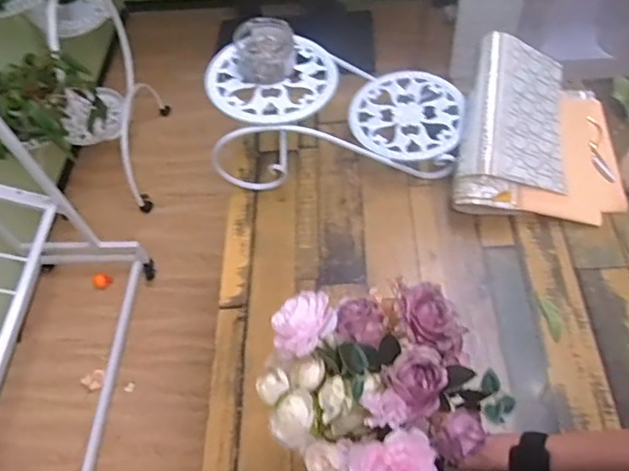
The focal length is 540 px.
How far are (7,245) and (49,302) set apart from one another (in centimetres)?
23.1

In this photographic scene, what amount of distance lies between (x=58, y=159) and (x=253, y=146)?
976 mm

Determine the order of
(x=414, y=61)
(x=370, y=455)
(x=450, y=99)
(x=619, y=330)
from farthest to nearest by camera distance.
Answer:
1. (x=414, y=61)
2. (x=450, y=99)
3. (x=619, y=330)
4. (x=370, y=455)

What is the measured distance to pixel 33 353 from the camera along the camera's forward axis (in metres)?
1.667

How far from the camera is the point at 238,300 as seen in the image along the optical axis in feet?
2.915

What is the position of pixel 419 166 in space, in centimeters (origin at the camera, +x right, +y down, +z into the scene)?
(19.5, -12.7, 99.0)

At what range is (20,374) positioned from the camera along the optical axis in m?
1.628

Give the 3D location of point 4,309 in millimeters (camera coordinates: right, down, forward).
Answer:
(-757, 181, 1330)

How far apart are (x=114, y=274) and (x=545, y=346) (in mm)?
1423

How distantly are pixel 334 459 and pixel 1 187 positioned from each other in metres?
1.348

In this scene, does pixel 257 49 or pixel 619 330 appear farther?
pixel 257 49

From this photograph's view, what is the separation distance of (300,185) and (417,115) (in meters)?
0.257

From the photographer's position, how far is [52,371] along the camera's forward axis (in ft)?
5.329

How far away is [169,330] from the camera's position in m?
1.680

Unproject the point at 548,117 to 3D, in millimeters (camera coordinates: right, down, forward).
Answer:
(426, -215, 967)

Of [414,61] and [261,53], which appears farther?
[414,61]

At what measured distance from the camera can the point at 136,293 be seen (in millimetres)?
1727

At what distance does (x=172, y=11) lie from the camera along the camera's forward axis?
2582 millimetres

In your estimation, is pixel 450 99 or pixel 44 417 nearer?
pixel 450 99

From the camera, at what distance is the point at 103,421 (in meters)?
1.526

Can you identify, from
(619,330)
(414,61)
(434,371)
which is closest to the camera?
(434,371)

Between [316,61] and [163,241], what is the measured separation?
109.3 centimetres

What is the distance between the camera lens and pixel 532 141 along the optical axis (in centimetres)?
92.5
